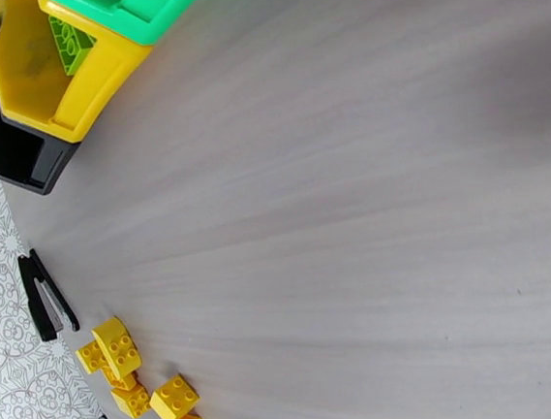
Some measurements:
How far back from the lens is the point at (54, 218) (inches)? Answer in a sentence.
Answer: In this image, the depth of the point at (54, 218) is roughly 17.4 inches.
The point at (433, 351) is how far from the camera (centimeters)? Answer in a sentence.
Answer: Looking through the camera, the point at (433, 351) is about 18.0 centimeters away.
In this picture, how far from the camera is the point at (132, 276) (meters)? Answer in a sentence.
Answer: The distance from the camera to the point at (132, 276) is 0.349 meters.
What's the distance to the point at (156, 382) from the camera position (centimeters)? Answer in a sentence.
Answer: Relative to the camera, the point at (156, 382) sits at a depth of 40.2 centimeters.
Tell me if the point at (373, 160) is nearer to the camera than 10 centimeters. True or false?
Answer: False
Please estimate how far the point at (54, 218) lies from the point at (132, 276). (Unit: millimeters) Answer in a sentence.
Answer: The point at (132, 276) lies at a distance from the point at (54, 218) of about 176 millimeters.
